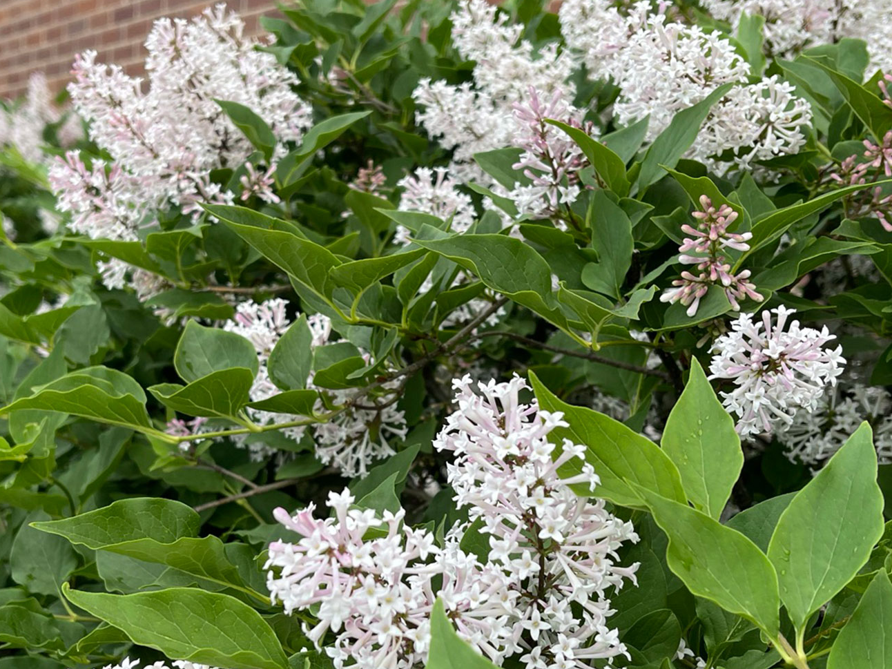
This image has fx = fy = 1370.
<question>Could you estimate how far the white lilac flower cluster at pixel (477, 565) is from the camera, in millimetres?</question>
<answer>About 405 millimetres</answer>
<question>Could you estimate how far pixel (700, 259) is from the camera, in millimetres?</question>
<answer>About 487 millimetres</answer>
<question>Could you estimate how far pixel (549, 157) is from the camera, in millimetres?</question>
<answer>About 546 millimetres</answer>
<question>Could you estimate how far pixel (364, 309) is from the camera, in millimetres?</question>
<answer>About 529 millimetres</answer>
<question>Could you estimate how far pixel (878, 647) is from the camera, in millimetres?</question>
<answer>About 369 millimetres</answer>
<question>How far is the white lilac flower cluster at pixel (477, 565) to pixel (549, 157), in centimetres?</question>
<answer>About 20.8 centimetres</answer>
